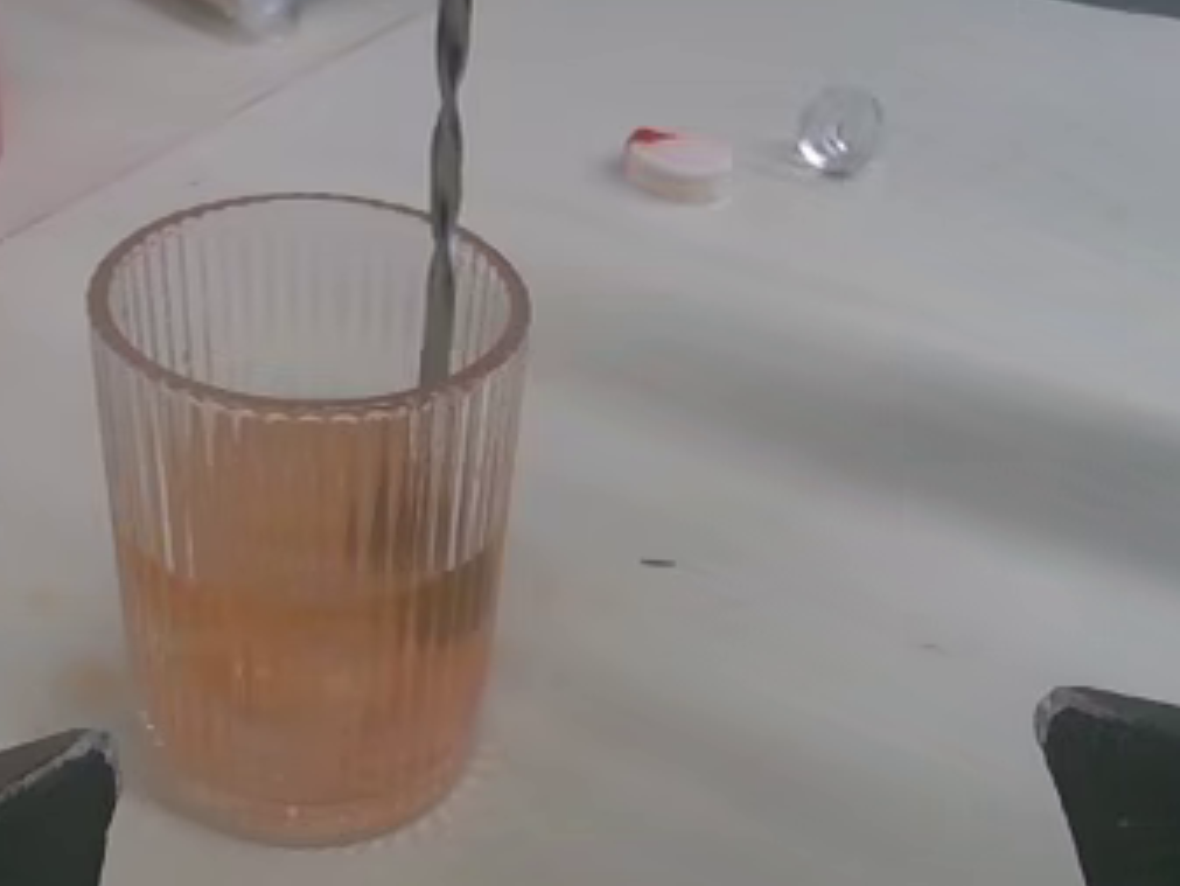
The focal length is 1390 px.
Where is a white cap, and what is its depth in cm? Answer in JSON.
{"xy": [677, 166], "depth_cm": 45.3}
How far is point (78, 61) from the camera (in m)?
0.51
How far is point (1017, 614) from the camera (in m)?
0.30
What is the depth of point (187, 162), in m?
0.46
